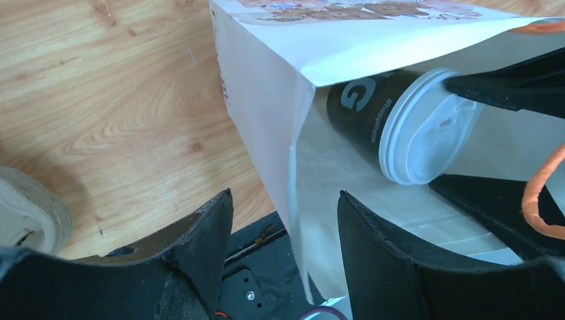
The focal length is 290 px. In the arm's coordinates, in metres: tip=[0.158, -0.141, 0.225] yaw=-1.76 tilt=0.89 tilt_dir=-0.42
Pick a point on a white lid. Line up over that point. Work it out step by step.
White lid: pixel (432, 119)
Spot straight below the gripper: (237, 170)
Error right in the picture ≈ 0.101 m
Error up in the picture ≈ 0.046 m
Picture right, in the arm's axes = (cos(yaw), sin(yaw)) = (cos(-1.76), sin(-1.76)) = (-0.188, -0.982)
Picture up, in the arm's axes = (-sin(yaw), cos(yaw)) = (0.982, -0.188)
Move = error right · picture right + error up · picture up = 0.101 · (-0.188, -0.982) + 0.046 · (0.982, -0.188) = (0.026, -0.108) m
Goal = tip + move = (0.158, -0.141) + (0.026, -0.108) = (0.184, -0.249) m
Length of the move = √(0.026² + (-0.108)²) = 0.111 m
Already lined up (within 0.02 m)? 0.111 ≥ 0.02, so no
